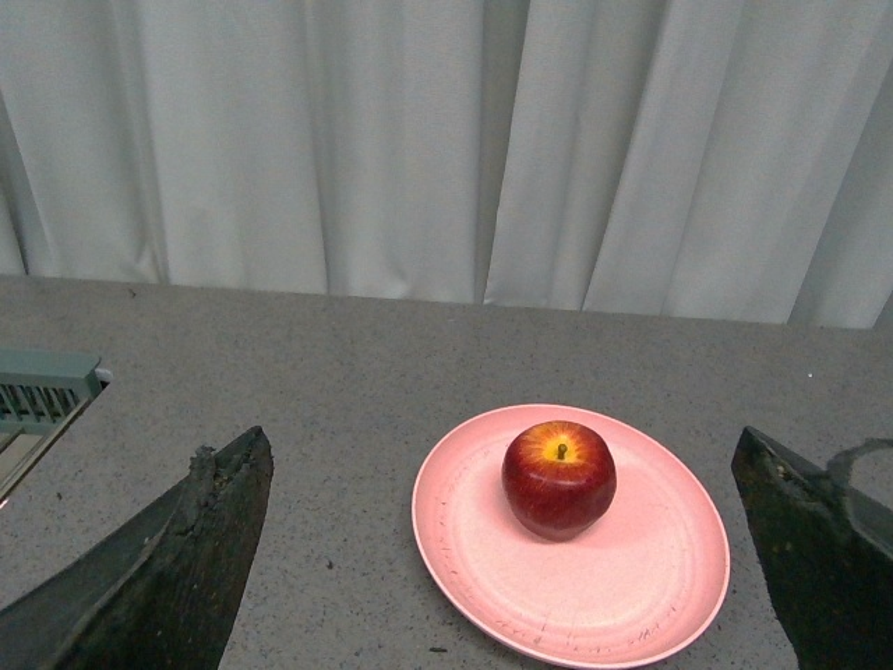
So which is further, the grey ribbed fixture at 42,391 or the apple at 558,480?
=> the grey ribbed fixture
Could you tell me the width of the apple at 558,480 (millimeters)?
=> 79 millimeters
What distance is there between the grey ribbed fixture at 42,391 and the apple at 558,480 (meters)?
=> 0.518 meters
